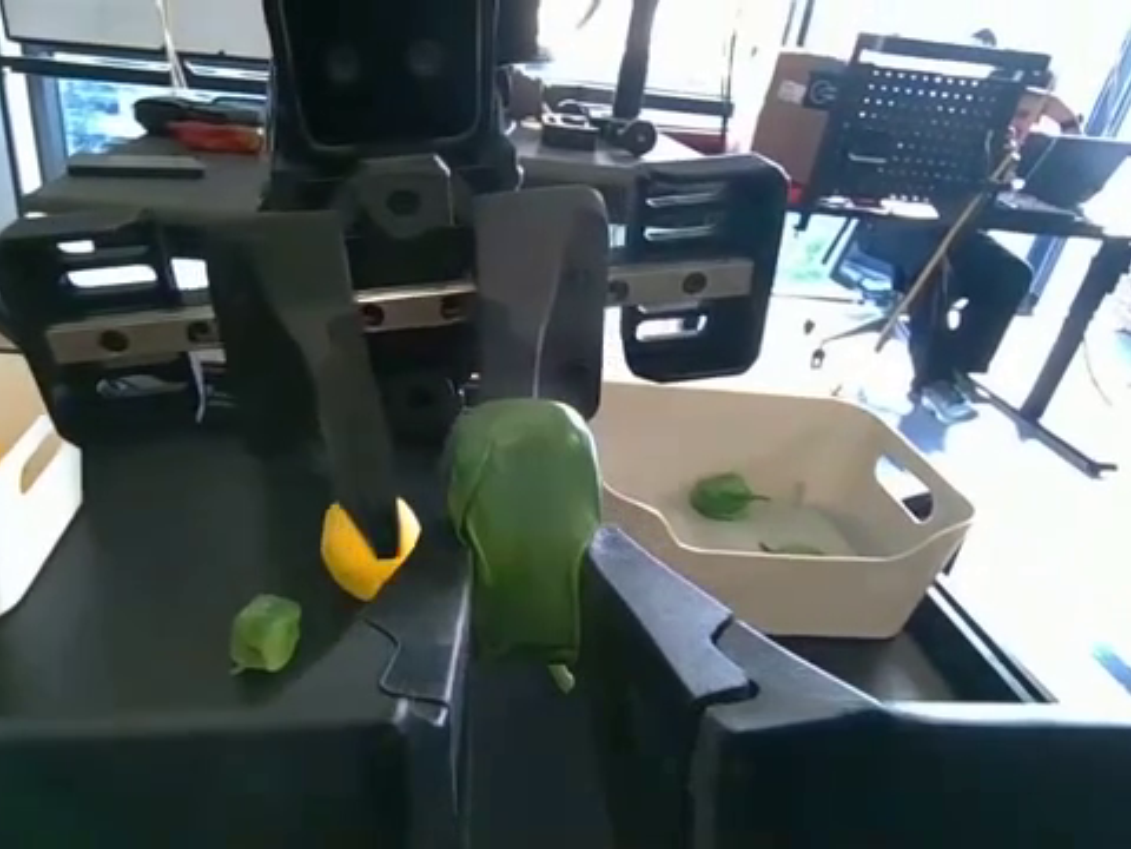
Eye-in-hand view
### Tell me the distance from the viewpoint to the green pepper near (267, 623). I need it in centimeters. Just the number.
34.0

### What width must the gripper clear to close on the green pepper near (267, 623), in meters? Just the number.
0.029

